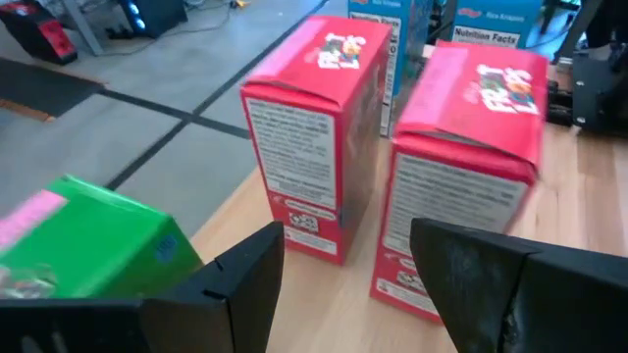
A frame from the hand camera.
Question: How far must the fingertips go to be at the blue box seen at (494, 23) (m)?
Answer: 0.159 metres

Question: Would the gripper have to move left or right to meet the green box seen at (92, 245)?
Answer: left

